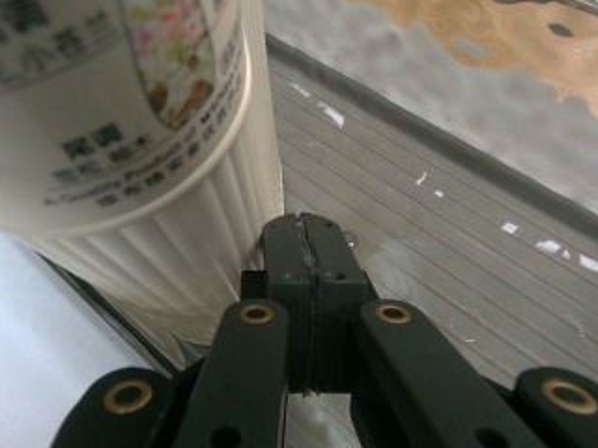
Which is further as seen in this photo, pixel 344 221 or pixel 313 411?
pixel 344 221

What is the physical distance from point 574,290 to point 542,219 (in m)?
0.030

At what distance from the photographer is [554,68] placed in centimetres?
14.3

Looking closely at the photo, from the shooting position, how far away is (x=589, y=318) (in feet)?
0.531

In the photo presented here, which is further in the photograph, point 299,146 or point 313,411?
point 299,146

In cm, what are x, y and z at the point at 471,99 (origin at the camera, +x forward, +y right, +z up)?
(17.5, 7.1, 5.2)

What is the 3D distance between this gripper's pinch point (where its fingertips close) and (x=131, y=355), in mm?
89

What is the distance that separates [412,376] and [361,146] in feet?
0.487

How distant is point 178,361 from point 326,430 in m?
0.059

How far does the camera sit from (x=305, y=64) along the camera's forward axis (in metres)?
0.214

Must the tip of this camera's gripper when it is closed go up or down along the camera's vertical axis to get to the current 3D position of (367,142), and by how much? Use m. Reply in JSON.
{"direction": "up", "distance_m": 0.045}

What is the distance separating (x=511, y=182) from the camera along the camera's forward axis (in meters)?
0.185

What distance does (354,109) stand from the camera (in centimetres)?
20.2

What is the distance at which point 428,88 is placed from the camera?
0.184 m

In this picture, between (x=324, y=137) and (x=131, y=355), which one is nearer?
(x=131, y=355)

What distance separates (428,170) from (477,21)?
63 millimetres

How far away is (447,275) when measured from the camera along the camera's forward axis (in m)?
0.169

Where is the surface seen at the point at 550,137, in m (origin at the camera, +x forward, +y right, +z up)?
(0.166, 0.097, 0.034)

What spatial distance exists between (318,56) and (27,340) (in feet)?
0.623

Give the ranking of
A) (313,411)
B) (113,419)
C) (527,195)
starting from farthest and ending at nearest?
(527,195)
(313,411)
(113,419)

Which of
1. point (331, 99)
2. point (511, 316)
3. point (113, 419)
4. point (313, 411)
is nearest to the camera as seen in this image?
point (113, 419)

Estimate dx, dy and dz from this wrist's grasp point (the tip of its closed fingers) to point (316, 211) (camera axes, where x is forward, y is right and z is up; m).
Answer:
(0.067, 0.009, 0.012)

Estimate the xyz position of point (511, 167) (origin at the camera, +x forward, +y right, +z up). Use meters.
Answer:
(0.187, 0.093, 0.025)

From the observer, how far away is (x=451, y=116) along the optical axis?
188 millimetres

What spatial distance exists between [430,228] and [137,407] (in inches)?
5.83

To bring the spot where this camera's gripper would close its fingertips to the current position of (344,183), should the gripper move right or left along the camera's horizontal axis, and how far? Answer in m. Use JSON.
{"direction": "right", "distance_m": 0.022}

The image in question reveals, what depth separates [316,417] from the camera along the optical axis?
5.47 inches
